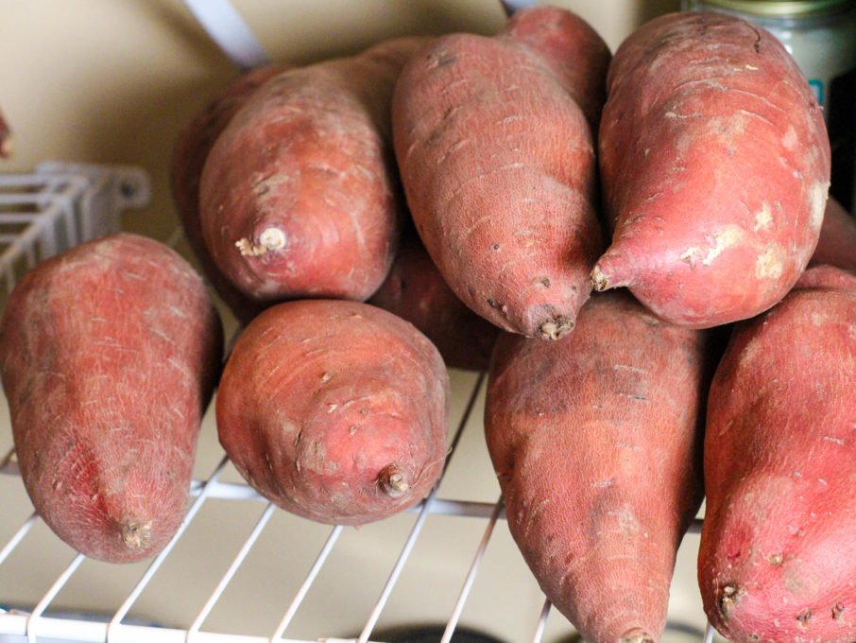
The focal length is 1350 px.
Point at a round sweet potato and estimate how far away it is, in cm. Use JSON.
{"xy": [333, 409], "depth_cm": 44.9}
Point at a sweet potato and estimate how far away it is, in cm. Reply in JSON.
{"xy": [506, 164], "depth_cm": 47.3}
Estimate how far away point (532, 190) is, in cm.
46.2
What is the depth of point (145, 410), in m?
0.47
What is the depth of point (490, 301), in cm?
45.0
